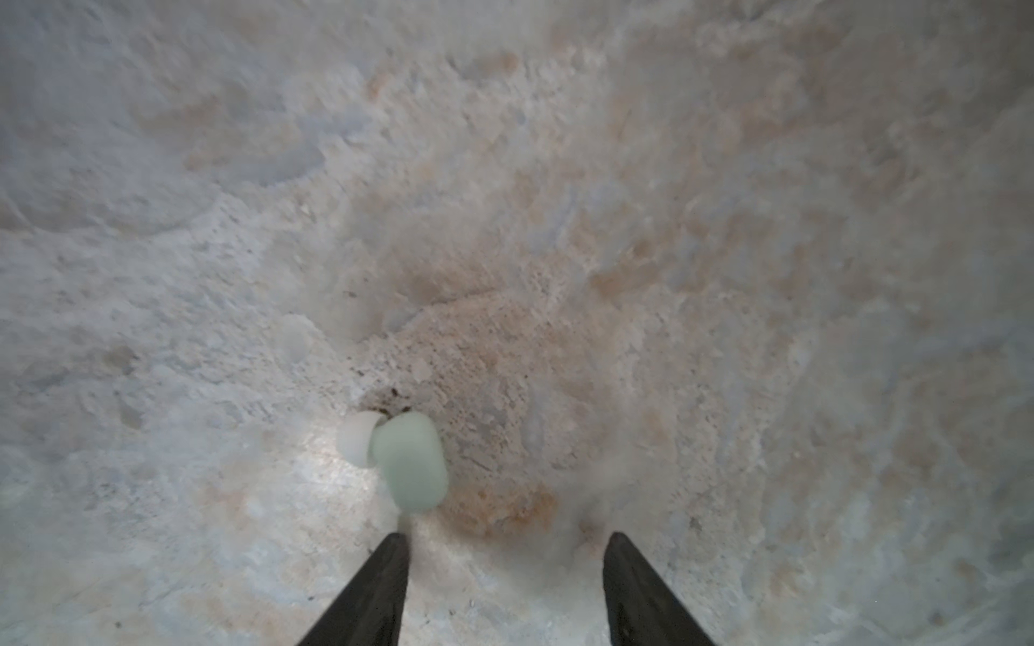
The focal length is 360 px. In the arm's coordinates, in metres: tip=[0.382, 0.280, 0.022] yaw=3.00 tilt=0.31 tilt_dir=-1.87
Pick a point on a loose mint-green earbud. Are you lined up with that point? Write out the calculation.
Loose mint-green earbud: at (411, 464)
Spot straight below the gripper: (492, 544)
Gap right in the picture ≈ -0.019 m
Gap up in the picture ≈ 0.027 m
Picture right, in the arm's axes = (cos(yaw), sin(yaw)) = (cos(3.00), sin(3.00)) = (-0.990, 0.141)
Picture up, in the arm's axes = (-sin(yaw), cos(yaw)) = (-0.141, -0.990)
Move = gap right × picture right + gap up × picture up = -0.019 × (-0.990, 0.141) + 0.027 × (-0.141, -0.990) = (0.015, -0.029) m
Target = tip + move = (0.382, 0.280) + (0.015, -0.029) = (0.397, 0.251) m
Distance to move = √(0.015² + (-0.029)²) = 0.033 m
Lined up (within 0.02 m)? 0.033 ≥ 0.02, so no
